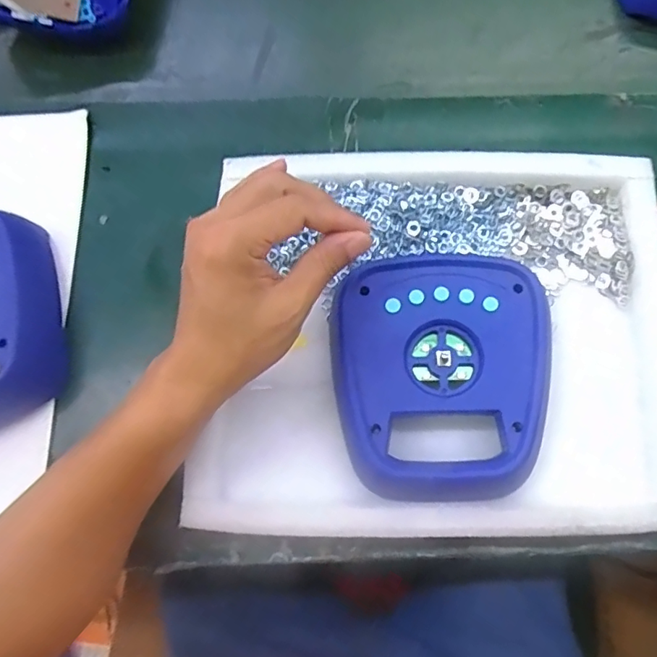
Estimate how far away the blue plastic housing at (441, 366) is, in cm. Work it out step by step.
Opposite edges: (439, 254), (439, 502)
True span ≈ 17.9 cm
Span in the image = 502 − 254 = 248 px
Focal length ≈ 510 px
Depth = focal length × true span / span in the image = 510 × 17.9 / 248 = 36.8 cm
